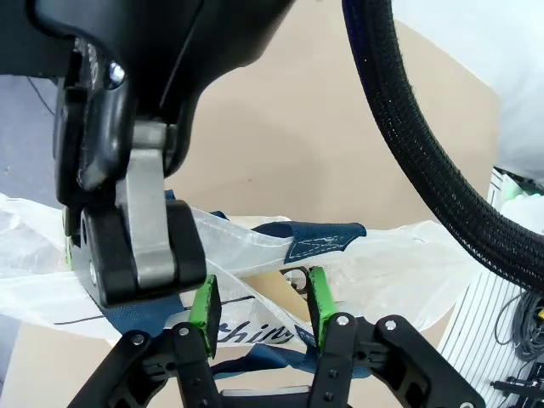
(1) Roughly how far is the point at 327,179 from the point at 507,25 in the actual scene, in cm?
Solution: about 91.9 cm
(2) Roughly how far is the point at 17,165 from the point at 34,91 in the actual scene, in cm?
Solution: about 43.0 cm
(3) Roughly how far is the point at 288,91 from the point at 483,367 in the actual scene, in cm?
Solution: about 77.8 cm
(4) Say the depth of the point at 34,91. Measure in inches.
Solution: about 49.3 in
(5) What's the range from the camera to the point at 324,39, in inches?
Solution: about 19.3 in
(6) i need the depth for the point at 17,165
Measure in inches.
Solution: about 47.1 in
